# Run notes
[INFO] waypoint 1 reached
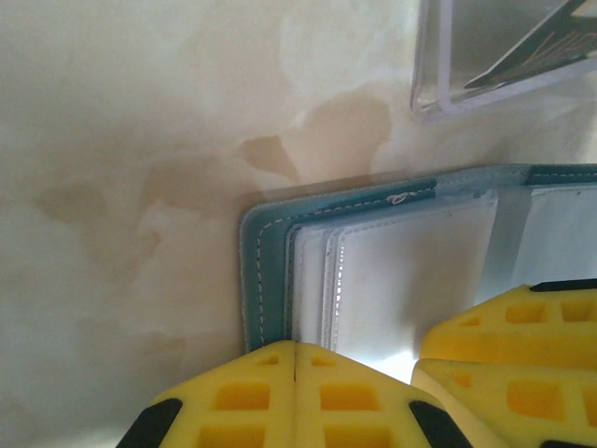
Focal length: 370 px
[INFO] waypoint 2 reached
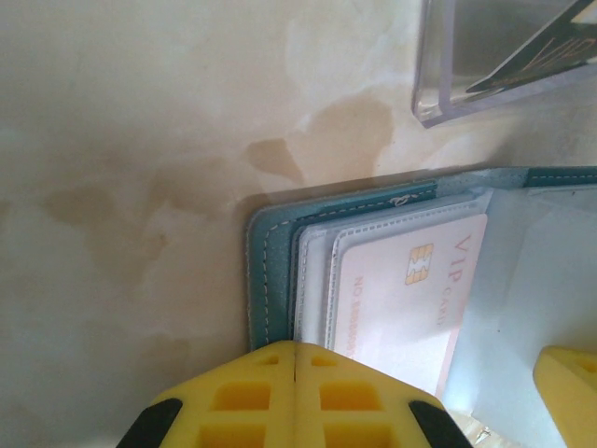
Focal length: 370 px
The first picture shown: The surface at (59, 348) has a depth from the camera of 0.069 metres.
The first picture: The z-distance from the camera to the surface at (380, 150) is 0.092 metres.
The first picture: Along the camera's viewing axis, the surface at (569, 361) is 0.088 metres out.
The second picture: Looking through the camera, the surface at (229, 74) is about 0.066 metres away.
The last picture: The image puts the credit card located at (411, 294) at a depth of 0.103 metres.
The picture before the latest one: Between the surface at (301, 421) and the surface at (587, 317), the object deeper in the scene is the surface at (587, 317).
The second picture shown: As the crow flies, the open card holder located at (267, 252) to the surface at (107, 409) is 0.048 metres.
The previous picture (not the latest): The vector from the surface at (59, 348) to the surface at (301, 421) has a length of 0.047 metres.
